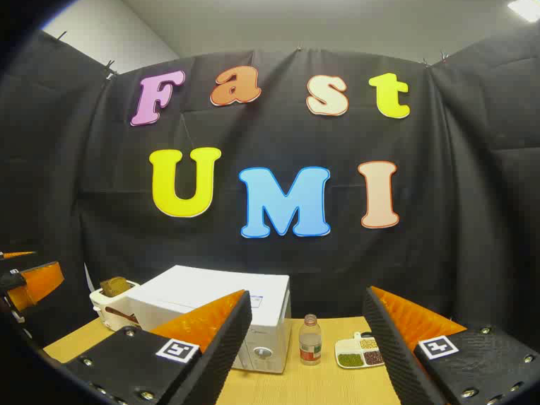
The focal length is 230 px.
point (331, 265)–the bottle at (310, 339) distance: 16.6 inches
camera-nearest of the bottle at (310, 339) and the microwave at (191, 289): the bottle
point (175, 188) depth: 34.4 inches
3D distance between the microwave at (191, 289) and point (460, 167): 41.1 inches
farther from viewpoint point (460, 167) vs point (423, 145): point (423, 145)
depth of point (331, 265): 33.1 inches
